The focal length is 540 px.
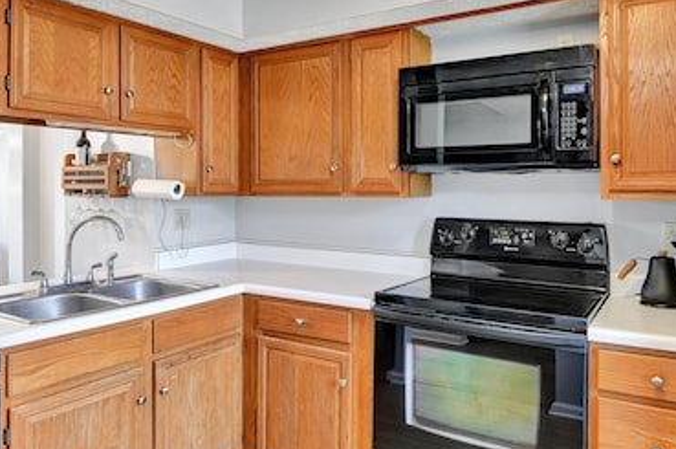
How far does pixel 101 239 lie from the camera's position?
9.85 feet

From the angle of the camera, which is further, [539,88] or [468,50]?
[468,50]

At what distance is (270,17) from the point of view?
255 cm

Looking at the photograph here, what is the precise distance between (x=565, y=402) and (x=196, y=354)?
1.44 meters

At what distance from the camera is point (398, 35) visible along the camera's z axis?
245 centimetres

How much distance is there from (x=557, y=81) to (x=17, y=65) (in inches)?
78.1

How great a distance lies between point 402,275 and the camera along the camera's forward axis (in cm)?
269

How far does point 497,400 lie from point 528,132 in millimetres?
1011

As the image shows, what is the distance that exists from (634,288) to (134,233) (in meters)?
2.35

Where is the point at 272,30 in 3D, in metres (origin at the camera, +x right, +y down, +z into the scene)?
(-0.31, -0.92, 2.55)

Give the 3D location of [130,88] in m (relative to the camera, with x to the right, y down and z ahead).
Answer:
(-0.90, -0.59, 2.33)

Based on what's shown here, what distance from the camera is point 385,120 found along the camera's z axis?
2.50 metres

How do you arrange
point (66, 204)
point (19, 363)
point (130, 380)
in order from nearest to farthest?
point (19, 363) → point (130, 380) → point (66, 204)

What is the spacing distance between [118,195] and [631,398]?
2.36 meters

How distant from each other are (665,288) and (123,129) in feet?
7.43

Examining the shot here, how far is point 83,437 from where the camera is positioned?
6.17 ft

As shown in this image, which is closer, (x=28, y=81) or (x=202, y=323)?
(x=28, y=81)

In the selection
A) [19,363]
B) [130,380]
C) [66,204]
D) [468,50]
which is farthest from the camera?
[66,204]

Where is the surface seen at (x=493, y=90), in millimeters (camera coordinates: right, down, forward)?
(630, -544, 2185)

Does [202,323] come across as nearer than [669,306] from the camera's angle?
No

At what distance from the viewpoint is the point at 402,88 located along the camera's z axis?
7.92 ft

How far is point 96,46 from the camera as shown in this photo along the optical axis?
2.19 metres

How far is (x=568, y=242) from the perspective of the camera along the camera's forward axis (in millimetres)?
2266
